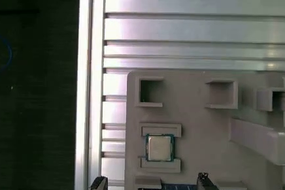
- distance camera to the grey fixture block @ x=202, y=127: 35.8 centimeters
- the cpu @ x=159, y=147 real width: 3.5 centimeters
